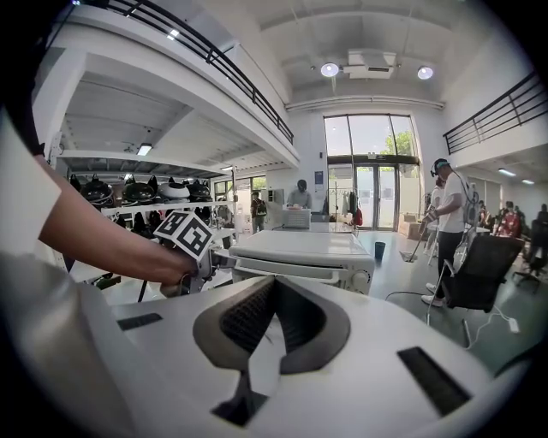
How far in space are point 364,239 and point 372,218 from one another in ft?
4.478

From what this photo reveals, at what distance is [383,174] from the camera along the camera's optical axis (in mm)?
3767

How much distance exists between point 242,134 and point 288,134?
285.3 centimetres

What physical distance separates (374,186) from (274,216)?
385.9 cm

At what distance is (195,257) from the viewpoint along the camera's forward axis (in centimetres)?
18.3

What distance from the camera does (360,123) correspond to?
3.802 m

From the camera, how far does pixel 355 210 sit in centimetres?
390.1

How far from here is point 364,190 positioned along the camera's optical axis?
4.109 m

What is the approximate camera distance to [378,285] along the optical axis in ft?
4.663

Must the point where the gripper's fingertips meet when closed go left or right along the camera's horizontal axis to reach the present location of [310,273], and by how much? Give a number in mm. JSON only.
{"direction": "right", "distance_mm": 94}

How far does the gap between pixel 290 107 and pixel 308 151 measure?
1974mm

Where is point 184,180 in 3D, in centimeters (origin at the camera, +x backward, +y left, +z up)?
(-173.7, 145.7, 52.2)

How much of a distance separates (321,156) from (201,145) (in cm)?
390.7

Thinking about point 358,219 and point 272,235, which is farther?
point 358,219

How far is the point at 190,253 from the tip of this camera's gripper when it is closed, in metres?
0.149

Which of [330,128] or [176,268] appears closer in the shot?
[176,268]

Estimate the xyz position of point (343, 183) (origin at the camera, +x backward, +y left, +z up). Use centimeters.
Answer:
(-432.2, -239.4, 108.3)

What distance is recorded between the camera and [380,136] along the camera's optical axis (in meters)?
3.564

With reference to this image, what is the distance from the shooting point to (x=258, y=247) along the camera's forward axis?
15.25 inches

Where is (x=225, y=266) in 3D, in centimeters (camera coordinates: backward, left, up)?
(-27.4, 12.0, -12.3)

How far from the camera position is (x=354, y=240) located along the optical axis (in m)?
0.416

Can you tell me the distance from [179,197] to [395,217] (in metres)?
5.831

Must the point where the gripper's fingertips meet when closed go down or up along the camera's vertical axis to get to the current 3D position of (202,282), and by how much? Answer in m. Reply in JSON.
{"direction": "down", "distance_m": 0.081}

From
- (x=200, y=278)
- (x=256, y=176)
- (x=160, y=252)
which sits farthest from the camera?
(x=256, y=176)

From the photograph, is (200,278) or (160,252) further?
(200,278)

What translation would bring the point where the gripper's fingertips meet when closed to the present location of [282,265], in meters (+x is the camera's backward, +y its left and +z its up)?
(-0.238, -0.022, -0.093)

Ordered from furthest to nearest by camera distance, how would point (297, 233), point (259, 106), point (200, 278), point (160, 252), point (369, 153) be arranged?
point (369, 153)
point (259, 106)
point (297, 233)
point (200, 278)
point (160, 252)
